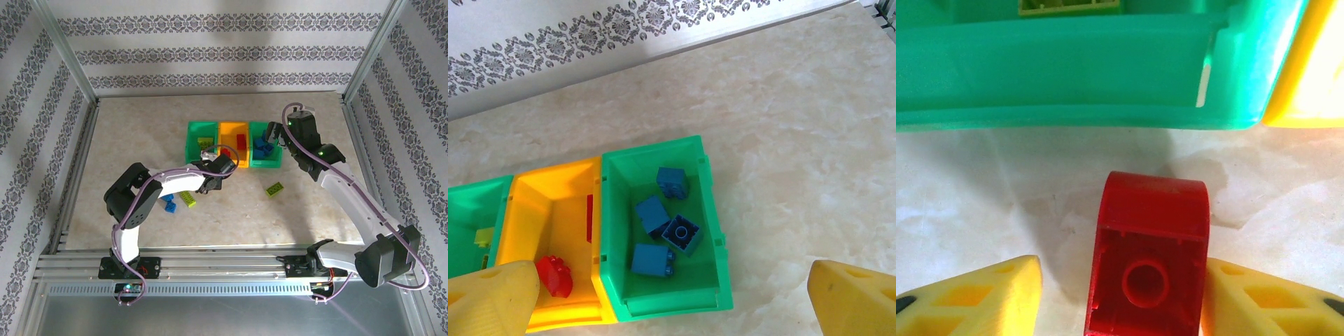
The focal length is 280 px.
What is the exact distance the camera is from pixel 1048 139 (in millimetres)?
107

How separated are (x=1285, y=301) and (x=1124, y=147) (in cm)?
6.7

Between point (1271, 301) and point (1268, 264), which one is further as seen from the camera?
point (1268, 264)

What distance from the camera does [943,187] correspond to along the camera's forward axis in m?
0.11

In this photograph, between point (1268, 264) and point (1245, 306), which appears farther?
point (1268, 264)

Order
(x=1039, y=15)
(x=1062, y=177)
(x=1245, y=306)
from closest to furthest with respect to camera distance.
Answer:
1. (x=1245, y=306)
2. (x=1039, y=15)
3. (x=1062, y=177)

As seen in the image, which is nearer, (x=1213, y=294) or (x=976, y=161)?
(x=1213, y=294)

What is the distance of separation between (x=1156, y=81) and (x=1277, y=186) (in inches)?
2.47

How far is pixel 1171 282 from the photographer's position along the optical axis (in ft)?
0.25

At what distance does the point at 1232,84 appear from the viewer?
0.06 meters

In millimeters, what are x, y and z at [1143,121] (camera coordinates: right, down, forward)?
(7, -13, 73)

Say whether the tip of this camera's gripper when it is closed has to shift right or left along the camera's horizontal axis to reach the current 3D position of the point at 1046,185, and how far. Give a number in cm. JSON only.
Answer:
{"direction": "left", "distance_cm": 2.7}

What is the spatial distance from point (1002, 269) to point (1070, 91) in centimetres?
5.5

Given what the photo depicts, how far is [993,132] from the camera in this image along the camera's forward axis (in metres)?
0.11

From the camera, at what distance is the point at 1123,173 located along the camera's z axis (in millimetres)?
88

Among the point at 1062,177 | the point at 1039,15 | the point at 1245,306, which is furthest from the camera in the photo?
the point at 1062,177

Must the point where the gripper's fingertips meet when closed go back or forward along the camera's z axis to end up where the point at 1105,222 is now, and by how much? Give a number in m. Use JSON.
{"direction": "back", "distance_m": 0.018}

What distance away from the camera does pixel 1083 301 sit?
0.334ft

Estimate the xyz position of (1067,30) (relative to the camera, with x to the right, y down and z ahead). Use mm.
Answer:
(-11, -31, 61)

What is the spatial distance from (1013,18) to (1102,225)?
91 millimetres

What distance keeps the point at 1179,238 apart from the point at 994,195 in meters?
0.07

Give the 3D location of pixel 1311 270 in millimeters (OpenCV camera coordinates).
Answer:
(67, 35, 94)

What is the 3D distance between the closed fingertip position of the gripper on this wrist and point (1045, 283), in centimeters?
3.0

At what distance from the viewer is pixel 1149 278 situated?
0.256ft

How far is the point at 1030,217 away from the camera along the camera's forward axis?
106 mm

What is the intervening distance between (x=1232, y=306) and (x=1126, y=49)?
0.07 m

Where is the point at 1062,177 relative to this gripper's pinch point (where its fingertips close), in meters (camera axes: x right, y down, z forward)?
(-0.021, -0.032, 0.012)
